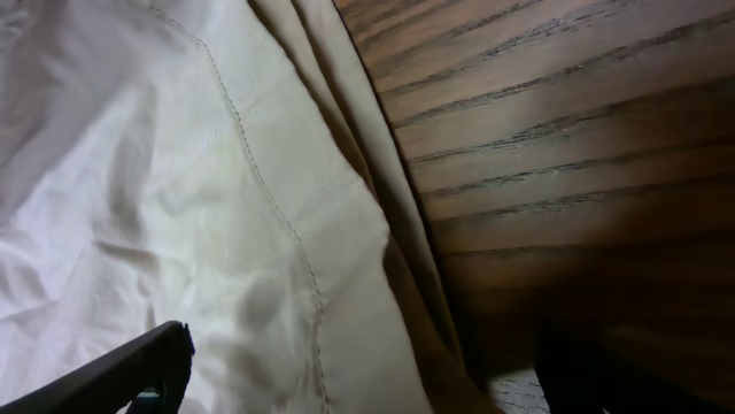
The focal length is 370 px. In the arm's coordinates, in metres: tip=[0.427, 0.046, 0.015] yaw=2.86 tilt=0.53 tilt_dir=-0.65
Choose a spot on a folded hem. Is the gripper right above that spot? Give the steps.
Folded hem: pixel (408, 276)
Spot straight below the gripper: (397, 305)
Gap right in the picture ≈ 0.002 m
Gap up in the picture ≈ 0.008 m
Picture right, in the arm's axes = (cos(yaw), sin(yaw)) = (cos(2.86), sin(2.86)) = (-0.961, 0.278)
Picture up, in the arm's axes = (-sin(yaw), cos(yaw)) = (-0.278, -0.961)
Move = gap right × picture right + gap up × picture up = 0.002 × (-0.961, 0.278) + 0.008 × (-0.278, -0.961) = (-0.004, -0.007) m
New position = tip + move = (0.427, 0.046) + (-0.004, -0.007) = (0.423, 0.039) m
Distance to move = √((-0.004)² + (-0.007)²) = 0.008 m
Lined up (within 0.02 m)? 0.008 < 0.02, so yes
